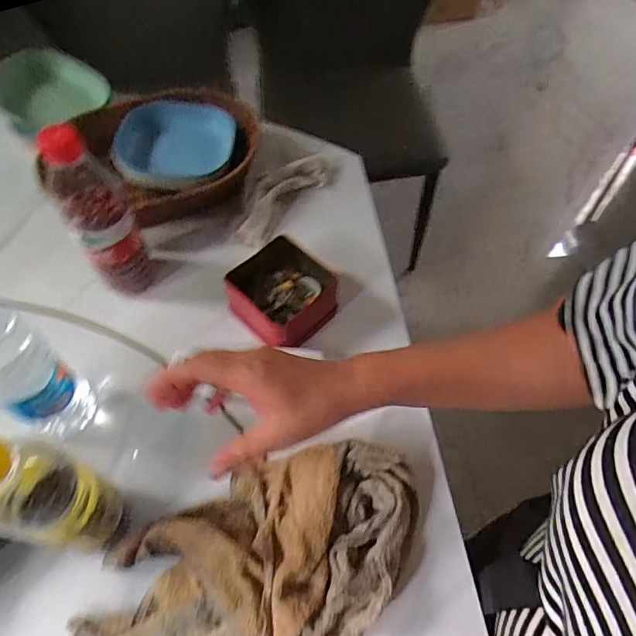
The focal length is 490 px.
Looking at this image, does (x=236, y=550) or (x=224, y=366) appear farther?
(x=236, y=550)

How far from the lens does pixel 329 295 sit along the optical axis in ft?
1.76

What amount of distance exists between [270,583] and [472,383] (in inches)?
8.87

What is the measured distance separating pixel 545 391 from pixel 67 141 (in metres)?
0.46

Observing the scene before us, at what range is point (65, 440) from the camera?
48.8cm

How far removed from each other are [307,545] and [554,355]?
0.25 m

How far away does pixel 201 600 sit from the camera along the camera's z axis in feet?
1.33

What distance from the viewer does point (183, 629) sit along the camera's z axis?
1.281ft

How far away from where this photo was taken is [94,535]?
39.8 centimetres

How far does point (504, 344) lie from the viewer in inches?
14.43

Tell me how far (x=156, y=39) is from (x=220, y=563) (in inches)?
39.62

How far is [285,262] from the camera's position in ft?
1.86

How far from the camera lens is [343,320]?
54.7 centimetres

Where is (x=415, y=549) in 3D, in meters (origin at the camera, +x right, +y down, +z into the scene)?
(0.086, 0.206, 0.434)

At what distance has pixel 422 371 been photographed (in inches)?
13.80

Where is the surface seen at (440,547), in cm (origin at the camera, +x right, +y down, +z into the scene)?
(10.9, 20.4, 43.3)

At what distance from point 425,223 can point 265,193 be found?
855 millimetres

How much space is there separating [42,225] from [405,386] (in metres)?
0.53

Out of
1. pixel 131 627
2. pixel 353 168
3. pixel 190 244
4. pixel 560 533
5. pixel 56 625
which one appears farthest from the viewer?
pixel 353 168

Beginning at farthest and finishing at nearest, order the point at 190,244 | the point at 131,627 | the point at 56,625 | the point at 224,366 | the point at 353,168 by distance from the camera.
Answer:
1. the point at 353,168
2. the point at 190,244
3. the point at 56,625
4. the point at 131,627
5. the point at 224,366

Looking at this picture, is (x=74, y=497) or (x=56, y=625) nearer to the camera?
(x=74, y=497)

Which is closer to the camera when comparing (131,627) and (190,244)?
(131,627)

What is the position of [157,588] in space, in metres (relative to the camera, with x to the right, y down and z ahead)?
(-0.137, 0.230, 0.415)
